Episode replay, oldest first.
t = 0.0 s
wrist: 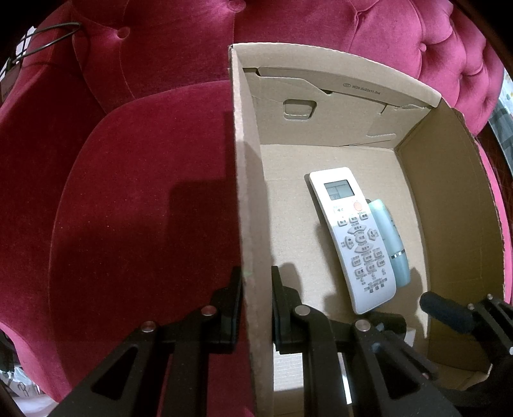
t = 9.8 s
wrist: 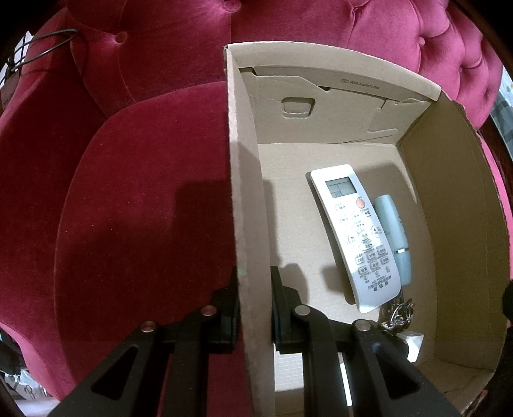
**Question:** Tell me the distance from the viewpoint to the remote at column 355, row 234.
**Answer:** Looks like 6 inches.

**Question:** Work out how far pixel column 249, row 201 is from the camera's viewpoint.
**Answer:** Looks like 3 inches.

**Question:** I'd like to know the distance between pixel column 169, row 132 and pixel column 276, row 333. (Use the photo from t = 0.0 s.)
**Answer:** I'd say 10 inches.

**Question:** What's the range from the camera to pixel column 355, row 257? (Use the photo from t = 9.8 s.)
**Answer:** Roughly 6 inches from the viewpoint.

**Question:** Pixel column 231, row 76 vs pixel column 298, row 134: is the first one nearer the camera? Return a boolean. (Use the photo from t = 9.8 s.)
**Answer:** true

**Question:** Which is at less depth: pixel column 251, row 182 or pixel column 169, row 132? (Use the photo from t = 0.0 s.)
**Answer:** I'd say pixel column 251, row 182.

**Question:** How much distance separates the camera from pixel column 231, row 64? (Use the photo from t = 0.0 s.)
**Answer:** 3 inches or so.

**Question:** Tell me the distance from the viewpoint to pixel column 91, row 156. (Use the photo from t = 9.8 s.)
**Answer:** Depth: 9 inches.

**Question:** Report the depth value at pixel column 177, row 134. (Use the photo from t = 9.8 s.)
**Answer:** Around 9 inches.

